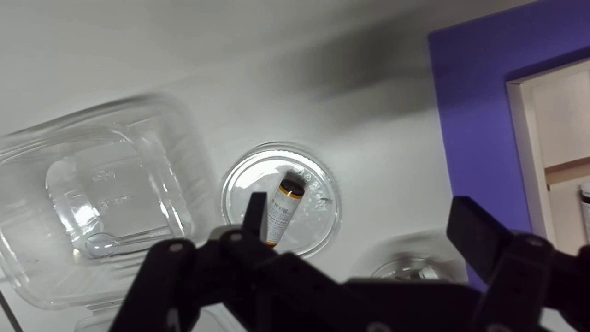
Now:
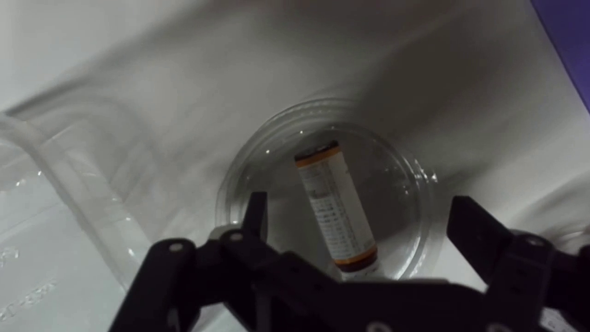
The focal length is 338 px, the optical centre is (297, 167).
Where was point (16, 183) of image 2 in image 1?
[117, 140]
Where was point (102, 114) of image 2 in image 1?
[168, 116]
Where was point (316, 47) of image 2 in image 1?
[299, 111]
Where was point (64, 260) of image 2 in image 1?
[135, 187]
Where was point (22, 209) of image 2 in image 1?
[118, 155]
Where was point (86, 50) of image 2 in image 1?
[166, 77]
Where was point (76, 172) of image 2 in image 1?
[149, 144]
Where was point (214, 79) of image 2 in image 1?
[234, 114]
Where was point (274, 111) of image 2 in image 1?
[265, 141]
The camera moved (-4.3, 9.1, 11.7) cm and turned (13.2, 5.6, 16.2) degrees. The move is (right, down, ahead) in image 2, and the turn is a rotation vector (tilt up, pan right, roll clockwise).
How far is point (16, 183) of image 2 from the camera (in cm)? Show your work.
Match in image 1: (117, 140)
Lens distortion: small
Without the rotation = (117, 140) rotated by (-13.2, -5.6, -16.2) degrees = (78, 279)
Shift in y = 279 - 183 = 96 px
Pixels from centre = 279 - 167 = 112 px
Depth = (focal length * move down - pixels from centre * move ahead) / shift = (338 * 9.1 - 112 * 11.7) / 96 = (3075.8 - 1310.4) / 96 = 1765.4 / 96 = 18.4 cm
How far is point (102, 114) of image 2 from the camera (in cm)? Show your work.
Match in image 1: (168, 116)
Lens distortion: small
Without the rotation = (168, 116) rotated by (-13.2, -5.6, -16.2) degrees = (130, 238)
Shift in y = 238 - 114 = 124 px
Pixels from centre = 238 - 167 = 71 px
Depth = (focal length * move down - pixels from centre * move ahead) / shift = (338 * 9.1 - 71 * 11.7) / 124 = (3075.8 - 830.7) / 124 = 2245.1 / 124 = 18.1 cm
